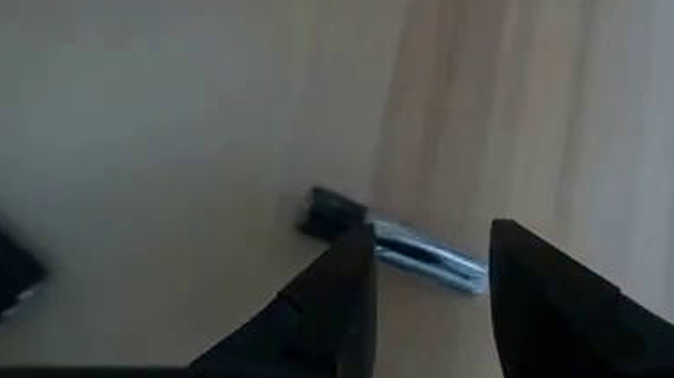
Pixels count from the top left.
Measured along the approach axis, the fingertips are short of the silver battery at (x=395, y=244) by 12 mm.
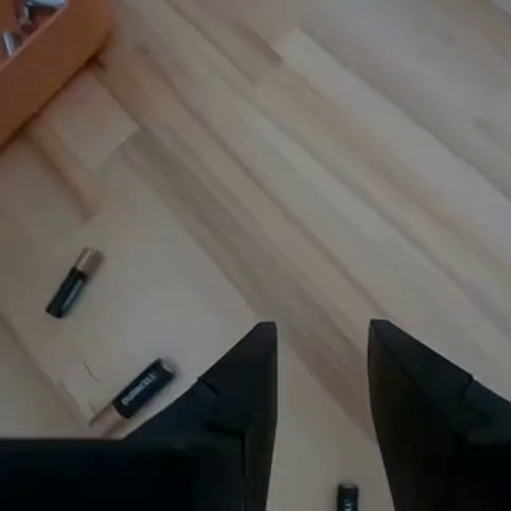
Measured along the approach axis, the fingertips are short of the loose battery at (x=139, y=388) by 104 mm.
